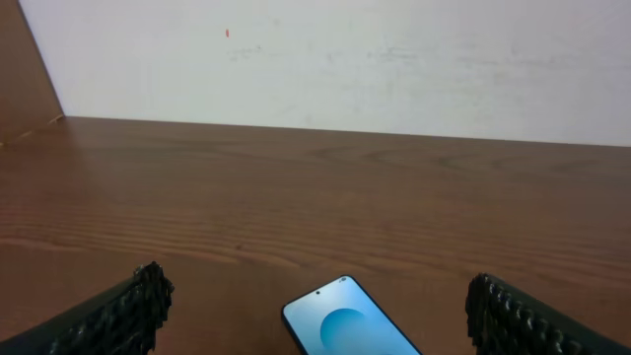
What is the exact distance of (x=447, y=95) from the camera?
57.7 cm

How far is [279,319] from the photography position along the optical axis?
27.1cm

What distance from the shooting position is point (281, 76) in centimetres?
57.5

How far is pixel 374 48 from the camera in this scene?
1.780ft

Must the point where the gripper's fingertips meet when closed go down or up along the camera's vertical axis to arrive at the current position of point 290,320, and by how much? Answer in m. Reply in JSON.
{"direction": "down", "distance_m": 0.083}

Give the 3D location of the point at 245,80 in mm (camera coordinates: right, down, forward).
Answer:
(-132, -177, 581)

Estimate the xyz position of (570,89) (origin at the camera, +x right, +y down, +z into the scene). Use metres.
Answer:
(0.448, -0.157, 0.562)

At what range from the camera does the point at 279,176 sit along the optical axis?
47.0cm

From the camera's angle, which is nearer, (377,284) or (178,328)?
(178,328)

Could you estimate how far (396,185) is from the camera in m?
0.457

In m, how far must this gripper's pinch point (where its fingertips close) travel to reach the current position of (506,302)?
0.051

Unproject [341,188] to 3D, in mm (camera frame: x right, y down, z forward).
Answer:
(33, 15, 447)

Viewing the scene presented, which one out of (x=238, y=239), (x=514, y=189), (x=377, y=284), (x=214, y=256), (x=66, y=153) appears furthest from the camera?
(x=66, y=153)

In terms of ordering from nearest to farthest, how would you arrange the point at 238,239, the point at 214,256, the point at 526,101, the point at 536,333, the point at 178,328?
the point at 536,333, the point at 178,328, the point at 214,256, the point at 238,239, the point at 526,101

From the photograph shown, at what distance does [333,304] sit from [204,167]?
0.306 m

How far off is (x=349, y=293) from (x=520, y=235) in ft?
0.760

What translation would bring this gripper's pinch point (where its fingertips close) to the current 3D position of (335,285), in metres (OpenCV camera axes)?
(0.017, 0.064, 0.197)

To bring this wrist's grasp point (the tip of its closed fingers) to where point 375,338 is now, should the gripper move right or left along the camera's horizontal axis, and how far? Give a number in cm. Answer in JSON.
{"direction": "right", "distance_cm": 4.6}

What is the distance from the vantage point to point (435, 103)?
58.5cm

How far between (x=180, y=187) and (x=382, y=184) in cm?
27.9

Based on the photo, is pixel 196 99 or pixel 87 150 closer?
pixel 87 150

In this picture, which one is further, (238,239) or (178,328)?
(238,239)

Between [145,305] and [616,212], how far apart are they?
1.826 feet

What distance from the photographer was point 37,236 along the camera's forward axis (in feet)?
1.130

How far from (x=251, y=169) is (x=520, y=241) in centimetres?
36.3

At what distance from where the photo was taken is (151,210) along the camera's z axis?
390mm

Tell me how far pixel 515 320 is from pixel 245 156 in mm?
476
